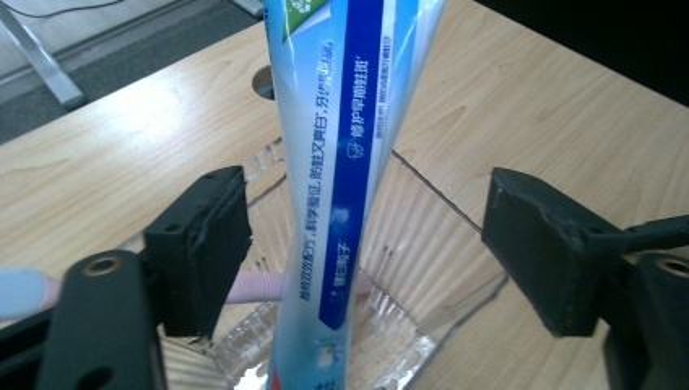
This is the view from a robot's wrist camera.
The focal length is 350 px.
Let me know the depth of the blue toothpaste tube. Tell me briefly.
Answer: About 10.2 cm from the camera.
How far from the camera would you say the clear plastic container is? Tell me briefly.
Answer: Roughly 16.5 cm.
